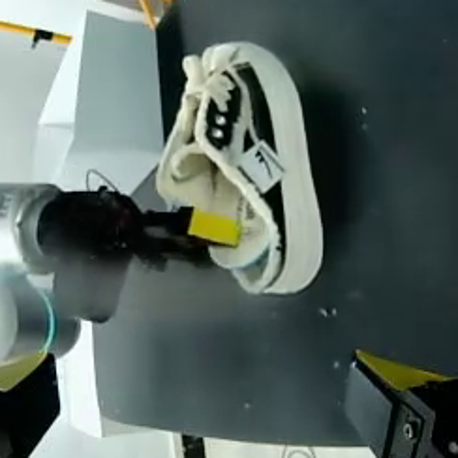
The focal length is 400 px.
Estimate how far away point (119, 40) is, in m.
0.62
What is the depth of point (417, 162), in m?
0.24
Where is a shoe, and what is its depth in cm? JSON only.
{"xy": [237, 166], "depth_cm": 30.0}
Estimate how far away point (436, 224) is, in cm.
22.8
